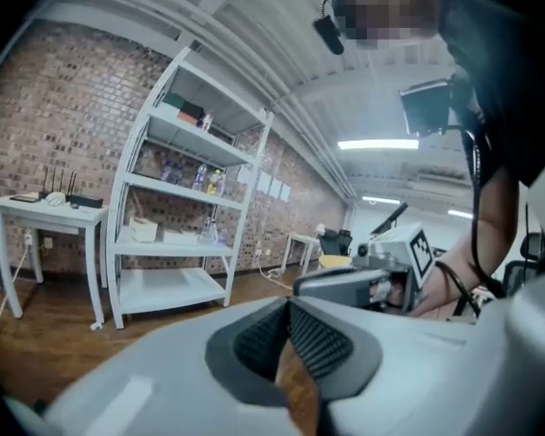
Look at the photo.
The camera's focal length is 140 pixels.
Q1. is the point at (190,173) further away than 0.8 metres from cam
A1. Yes.

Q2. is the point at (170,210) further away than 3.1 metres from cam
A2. No.

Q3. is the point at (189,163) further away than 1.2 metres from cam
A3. Yes.

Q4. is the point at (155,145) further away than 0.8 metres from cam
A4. Yes.

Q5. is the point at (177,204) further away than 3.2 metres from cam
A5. No.

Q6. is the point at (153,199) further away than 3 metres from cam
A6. No.

